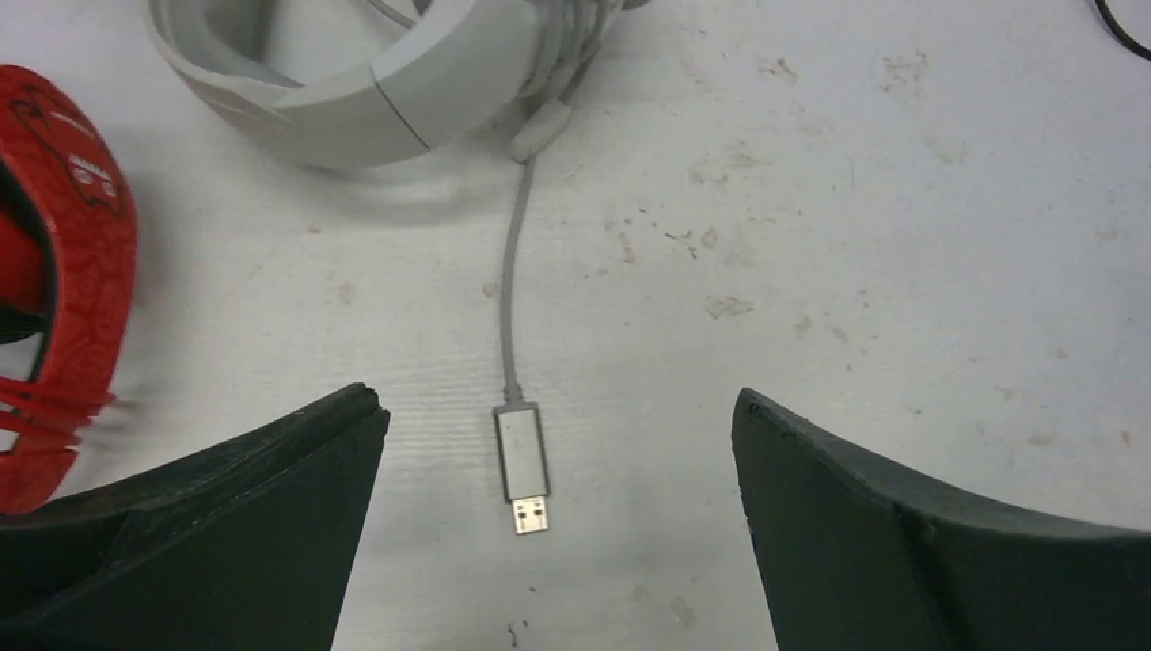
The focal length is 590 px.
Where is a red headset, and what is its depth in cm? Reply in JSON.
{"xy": [65, 200], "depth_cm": 17.3}
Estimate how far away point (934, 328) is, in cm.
26.0
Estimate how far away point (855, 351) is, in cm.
25.3
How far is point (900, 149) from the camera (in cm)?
28.8
